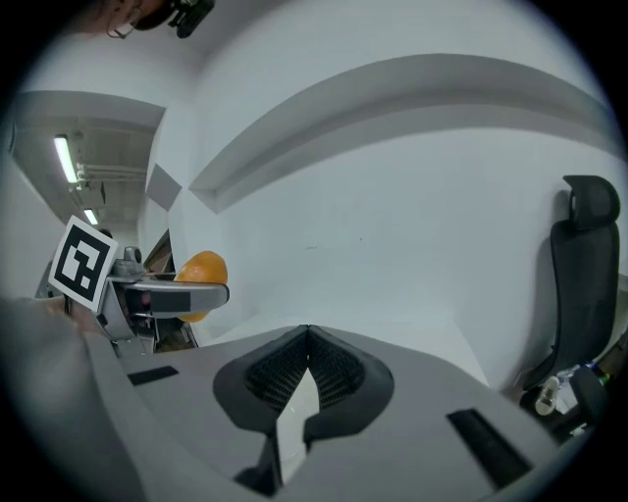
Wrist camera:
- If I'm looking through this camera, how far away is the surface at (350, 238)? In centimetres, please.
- 44.5 cm
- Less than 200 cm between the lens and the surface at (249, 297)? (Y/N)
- Y
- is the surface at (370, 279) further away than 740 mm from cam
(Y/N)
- N
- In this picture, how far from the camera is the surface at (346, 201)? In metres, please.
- 0.433 m
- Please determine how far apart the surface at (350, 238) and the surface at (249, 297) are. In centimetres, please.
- 57.7 cm
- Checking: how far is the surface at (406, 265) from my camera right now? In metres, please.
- 0.382 m
